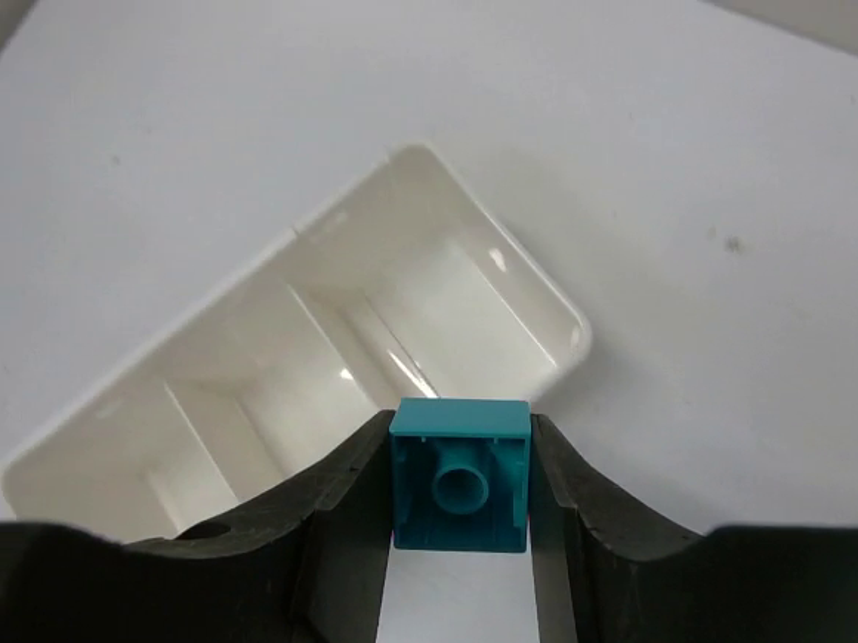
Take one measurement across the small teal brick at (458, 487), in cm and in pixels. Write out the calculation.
Real size: about 3.5 cm
Edges: (457, 550), (461, 400)
Size in pixels = sqrt((461 - 457)^2 + (550 - 400)^2) = 150 px
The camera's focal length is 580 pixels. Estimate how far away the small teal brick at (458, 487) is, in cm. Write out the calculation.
Distance from the camera = focal length * real size / size in pixels = 580 * 3.5 / 150 = 13.5 cm
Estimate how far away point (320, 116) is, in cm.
40.4
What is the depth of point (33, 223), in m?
0.42
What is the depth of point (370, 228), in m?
0.32
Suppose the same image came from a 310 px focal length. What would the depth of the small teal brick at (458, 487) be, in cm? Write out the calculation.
Distance from the camera = focal length * real size / size in pixels = 310 * 3.5 / 150 = 7.2 cm
